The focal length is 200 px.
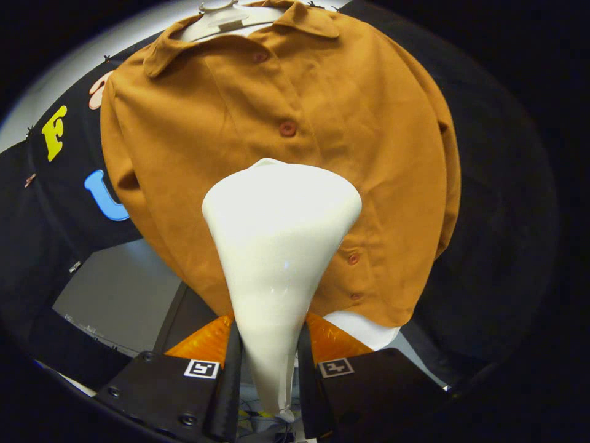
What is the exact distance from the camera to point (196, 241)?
0.635 ft

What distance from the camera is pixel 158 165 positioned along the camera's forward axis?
0.518ft

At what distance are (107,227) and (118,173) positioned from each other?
942 mm

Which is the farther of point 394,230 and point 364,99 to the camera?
point 394,230

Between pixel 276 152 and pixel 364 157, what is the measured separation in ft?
0.292

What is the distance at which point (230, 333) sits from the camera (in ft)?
0.329

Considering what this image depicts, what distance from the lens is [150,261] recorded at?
310 millimetres

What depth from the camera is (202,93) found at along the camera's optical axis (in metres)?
0.143

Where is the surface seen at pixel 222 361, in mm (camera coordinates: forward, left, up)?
(69, 32, -77)

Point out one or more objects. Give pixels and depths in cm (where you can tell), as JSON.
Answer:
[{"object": "pale hanger", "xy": [219, 18]}, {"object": "shirt", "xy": [216, 141], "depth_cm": 16.0}, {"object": "white steamer", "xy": [278, 246], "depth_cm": 11.4}]

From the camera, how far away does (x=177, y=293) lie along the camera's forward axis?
23.1 centimetres

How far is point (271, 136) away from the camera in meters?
0.167

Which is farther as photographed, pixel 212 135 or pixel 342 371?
pixel 212 135

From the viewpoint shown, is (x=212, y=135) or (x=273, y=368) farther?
(x=212, y=135)

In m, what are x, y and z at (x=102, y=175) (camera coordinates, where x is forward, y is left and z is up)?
(0.576, 0.858, 0.261)

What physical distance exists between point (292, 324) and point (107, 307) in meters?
0.371

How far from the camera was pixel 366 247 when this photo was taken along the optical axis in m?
0.232

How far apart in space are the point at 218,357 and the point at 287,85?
0.239 meters
